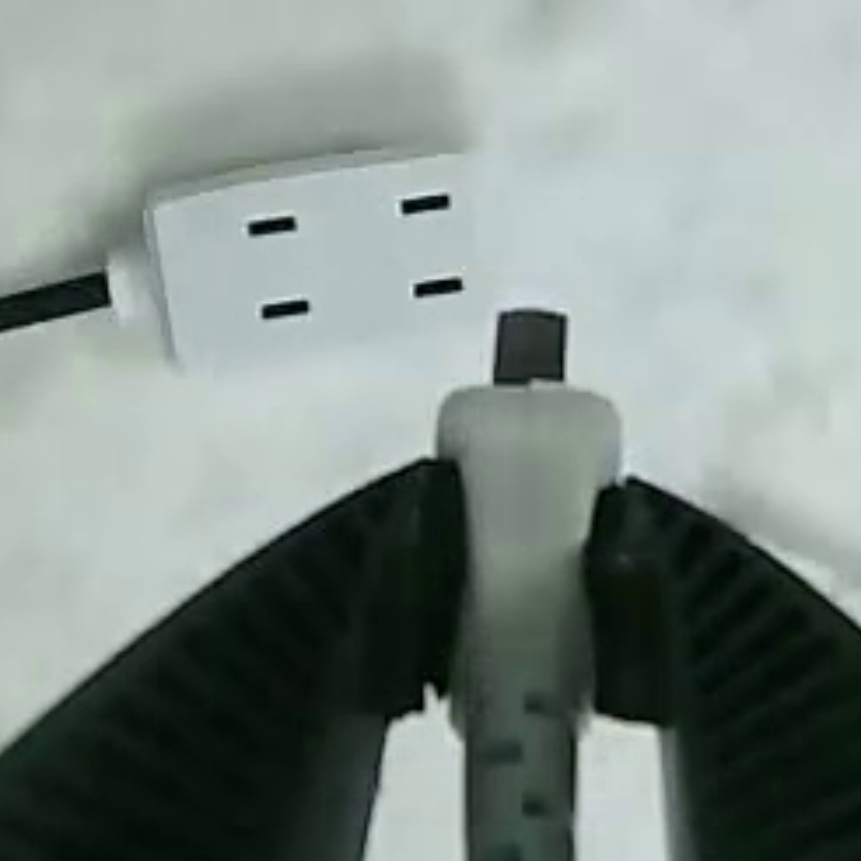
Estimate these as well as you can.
Sweeping your eyes across the image from right to left, which do you reach first, the white outlet socket or the white two-prong plug?
Answer: the white two-prong plug
If the robot collected items in top-down order as shown in the photo, which of the white two-prong plug or the white outlet socket would be collected later?
Answer: the white two-prong plug
After turning the printed photo 360 degrees, which side of the white two-prong plug is the white outlet socket on, right or left?
Answer: left
